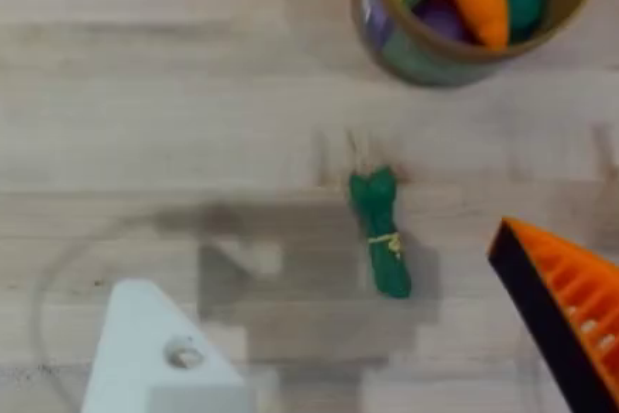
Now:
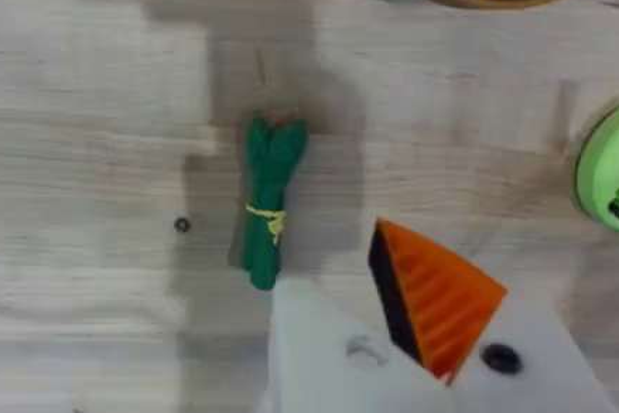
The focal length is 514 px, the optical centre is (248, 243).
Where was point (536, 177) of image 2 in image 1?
[598, 200]
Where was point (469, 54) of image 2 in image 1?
[511, 115]
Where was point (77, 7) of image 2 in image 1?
[226, 121]
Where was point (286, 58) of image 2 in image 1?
[370, 135]
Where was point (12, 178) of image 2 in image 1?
[183, 236]
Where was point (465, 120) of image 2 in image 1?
[521, 162]
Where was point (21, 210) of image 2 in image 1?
[190, 258]
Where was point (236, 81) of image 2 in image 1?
[336, 154]
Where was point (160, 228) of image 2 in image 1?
[290, 266]
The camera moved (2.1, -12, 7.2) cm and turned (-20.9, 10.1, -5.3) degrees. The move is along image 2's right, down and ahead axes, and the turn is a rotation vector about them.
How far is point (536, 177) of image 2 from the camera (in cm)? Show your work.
In image 1: (598, 200)
Lens distortion: small
Corrected for the turn = (598, 200) rotated by (20.9, -10.1, 5.3) degrees = (512, 41)
Disparity in y = 41 - 177 = -136 px
Pixels from centre = 41 - 243 = -202 px
Depth = (focal length * move down - pixels from centre * move ahead) / disparity = (514 * (-12) - (-202) * 7.2) / (-136) = (-6168 - (-1454.4)) / (-136) = -4713.6 / (-136) = 34.7 cm
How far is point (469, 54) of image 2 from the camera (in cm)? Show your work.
In image 1: (511, 115)
Lens distortion: small
Corrected for the turn = (511, 115) rotated by (20.9, -10.1, 5.3) degrees = (457, -69)
Disparity in y = -69 - 54 = -123 px
Pixels from centre = -69 - 243 = -312 px
Depth = (focal length * move down - pixels from centre * move ahead) / disparity = (514 * (-12) - (-312) * 7.2) / (-123) = (-6168 - (-2246.4)) / (-123) = -3921.6 / (-123) = 31.9 cm
